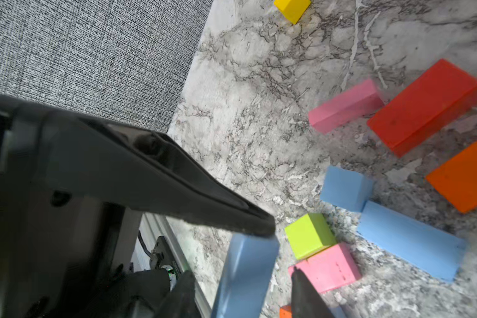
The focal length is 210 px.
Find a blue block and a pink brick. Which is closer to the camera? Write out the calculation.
Blue block: pixel (430, 248), depth ≈ 14.6 cm
Pink brick: pixel (361, 101), depth ≈ 18.5 cm
Depths: 14.6 < 18.5
Closer: blue block
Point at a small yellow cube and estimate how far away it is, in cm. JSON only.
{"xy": [291, 2], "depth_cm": 27.7}
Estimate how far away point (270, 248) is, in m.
0.084
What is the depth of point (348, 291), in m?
0.190
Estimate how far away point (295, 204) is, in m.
0.246
